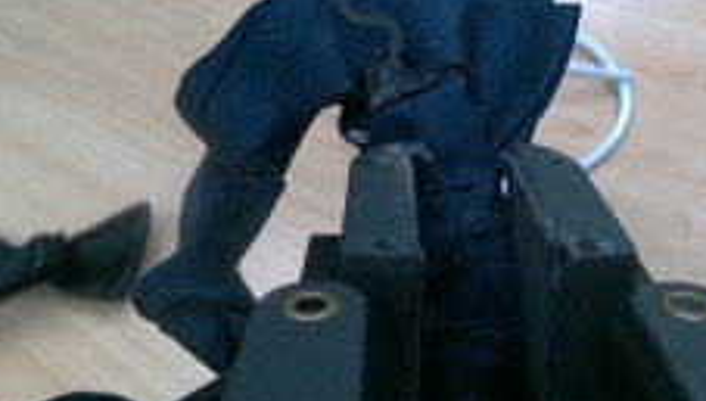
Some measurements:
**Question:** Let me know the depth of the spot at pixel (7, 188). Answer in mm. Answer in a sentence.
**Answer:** In camera coordinates, the spot at pixel (7, 188) has a depth of 336 millimeters.

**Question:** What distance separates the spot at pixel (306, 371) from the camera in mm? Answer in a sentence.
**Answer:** As far as I can tell, the spot at pixel (306, 371) is 62 millimeters from the camera.

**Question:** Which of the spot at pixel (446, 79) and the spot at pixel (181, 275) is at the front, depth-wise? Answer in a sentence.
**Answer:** Comparing how far the spot at pixel (446, 79) and the spot at pixel (181, 275) are from the camera, the nearer is the spot at pixel (446, 79).

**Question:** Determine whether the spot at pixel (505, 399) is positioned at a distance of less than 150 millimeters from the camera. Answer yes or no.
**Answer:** Yes

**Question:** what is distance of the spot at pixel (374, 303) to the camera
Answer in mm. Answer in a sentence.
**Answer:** In camera coordinates, the spot at pixel (374, 303) has a depth of 76 millimeters.

